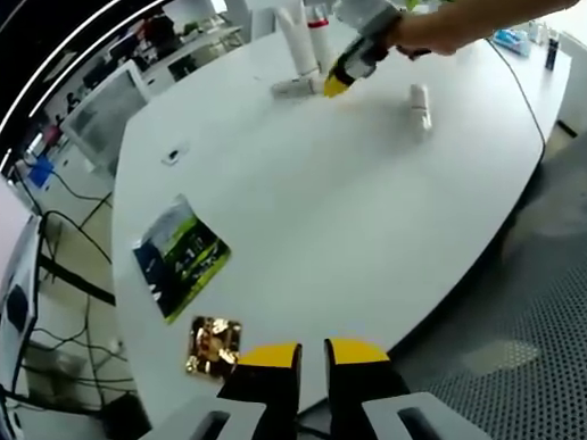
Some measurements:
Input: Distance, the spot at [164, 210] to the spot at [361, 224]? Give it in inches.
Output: Estimated: 11.4in.
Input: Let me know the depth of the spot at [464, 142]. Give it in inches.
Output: Close to 9.7in.
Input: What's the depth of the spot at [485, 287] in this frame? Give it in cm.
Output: It's 16.0cm away.
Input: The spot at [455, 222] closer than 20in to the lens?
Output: Yes.
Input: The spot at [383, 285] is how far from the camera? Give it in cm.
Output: 19.0cm or so.
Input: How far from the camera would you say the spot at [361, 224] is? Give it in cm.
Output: The camera is 22.8cm from the spot at [361, 224].
